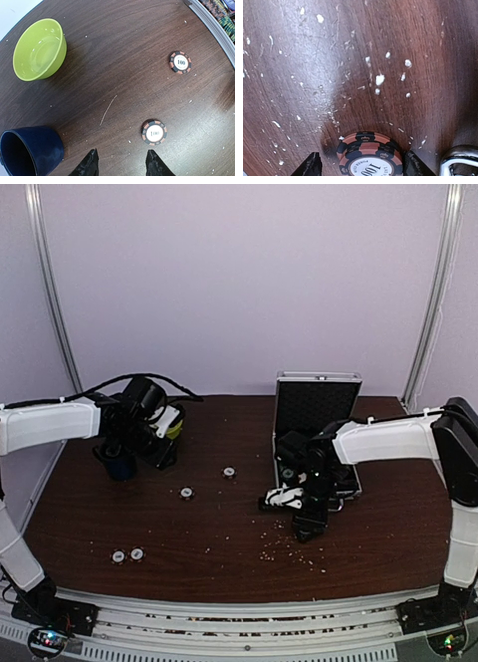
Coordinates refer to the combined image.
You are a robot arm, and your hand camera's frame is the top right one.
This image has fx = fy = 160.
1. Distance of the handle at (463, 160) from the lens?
0.069 m
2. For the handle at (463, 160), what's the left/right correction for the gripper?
right 0.058 m
